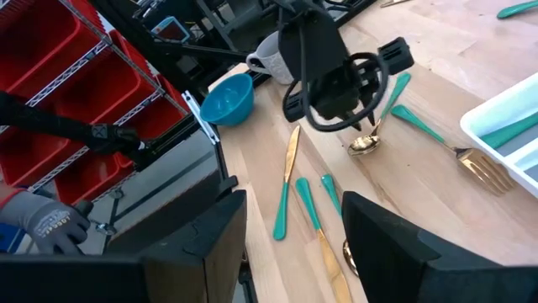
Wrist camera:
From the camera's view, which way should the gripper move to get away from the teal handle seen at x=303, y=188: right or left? Left
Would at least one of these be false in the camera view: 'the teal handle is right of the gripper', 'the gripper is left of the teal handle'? No
